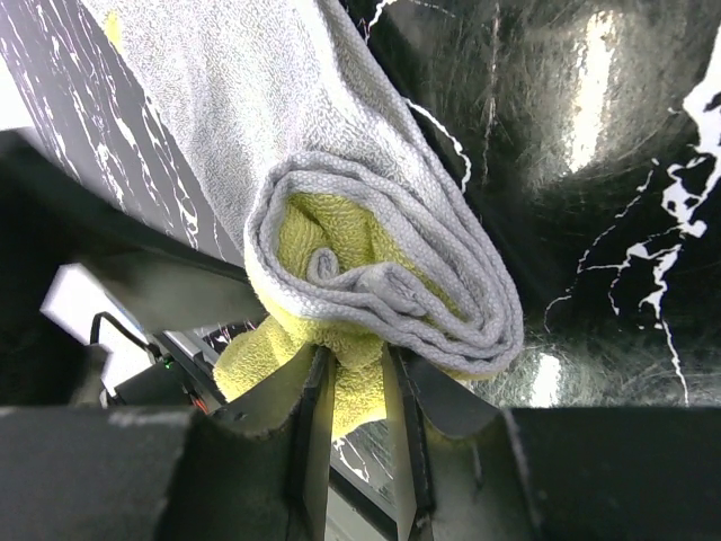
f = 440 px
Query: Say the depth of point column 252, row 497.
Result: 6 cm
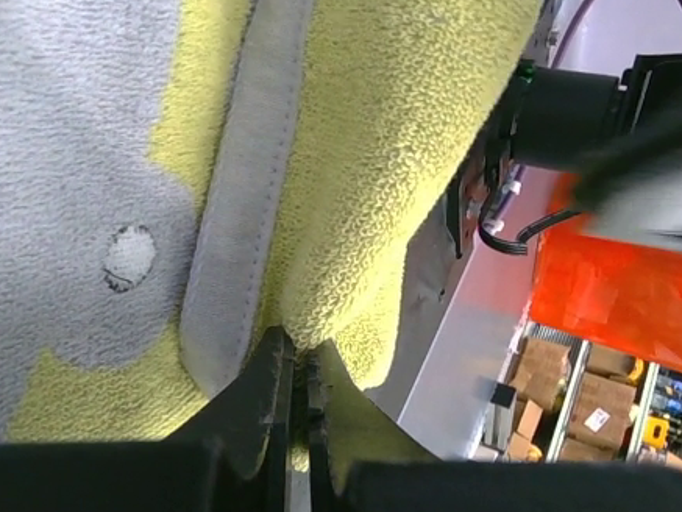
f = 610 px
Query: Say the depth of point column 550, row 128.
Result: 38 cm
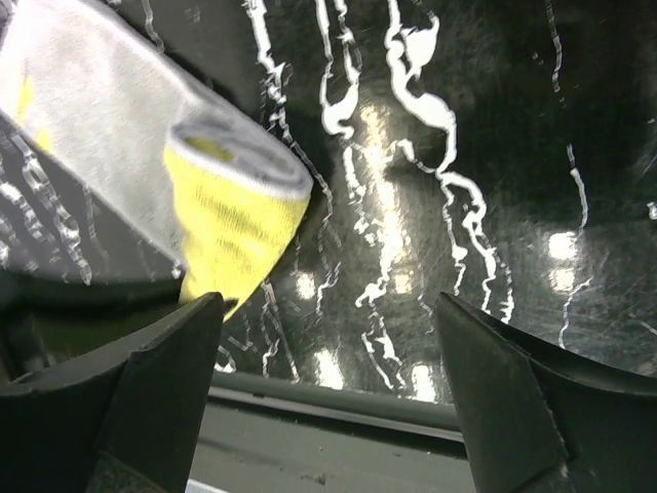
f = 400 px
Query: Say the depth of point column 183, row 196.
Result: 20 cm
